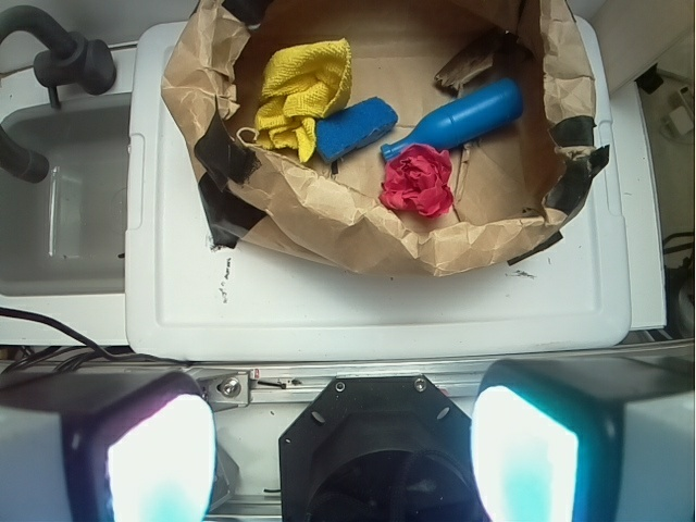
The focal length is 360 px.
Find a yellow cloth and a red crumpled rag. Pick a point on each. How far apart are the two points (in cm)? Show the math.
Yellow cloth: at (299, 88), depth ≈ 25.2 cm
Red crumpled rag: at (417, 179), depth ≈ 25.3 cm
Difference in the image plane ≈ 10.6 cm
Depth difference = 25.3 − 25.2 = 0.1 cm
Distance = √(difference in the image plane² + depth difference²) = √(10.6² + 0.1²) = 10.6 cm
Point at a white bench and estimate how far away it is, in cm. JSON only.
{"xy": [371, 305], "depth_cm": 27.5}
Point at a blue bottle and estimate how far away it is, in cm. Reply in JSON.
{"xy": [458, 121], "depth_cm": 26.3}
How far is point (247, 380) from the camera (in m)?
0.268
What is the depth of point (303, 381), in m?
0.271
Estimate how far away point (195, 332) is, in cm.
27.2
